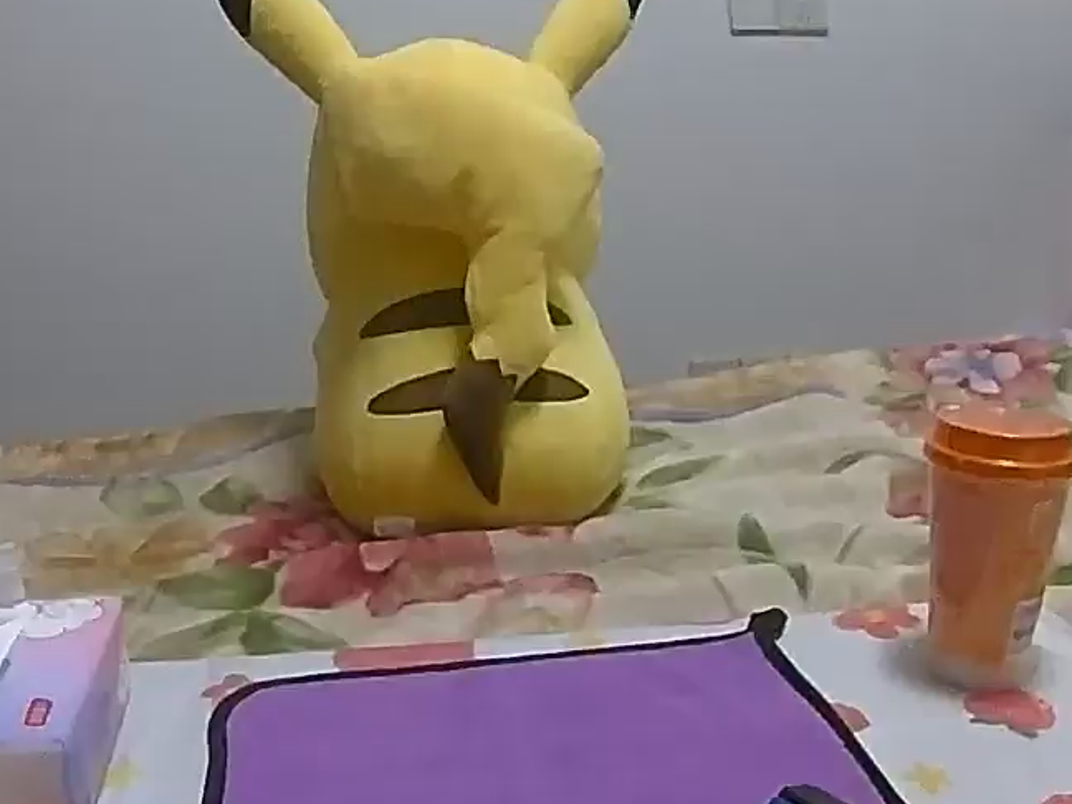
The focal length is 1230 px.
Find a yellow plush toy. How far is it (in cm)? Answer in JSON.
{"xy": [467, 263], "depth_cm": 83.8}
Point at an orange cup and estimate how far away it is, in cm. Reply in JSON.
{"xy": [996, 553], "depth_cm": 54.1}
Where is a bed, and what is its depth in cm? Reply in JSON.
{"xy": [690, 561], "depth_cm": 79.3}
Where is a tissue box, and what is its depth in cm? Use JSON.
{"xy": [4, 735], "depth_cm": 47.9}
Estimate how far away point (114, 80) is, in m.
1.723
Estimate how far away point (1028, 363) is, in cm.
111.5
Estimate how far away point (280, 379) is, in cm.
188.7
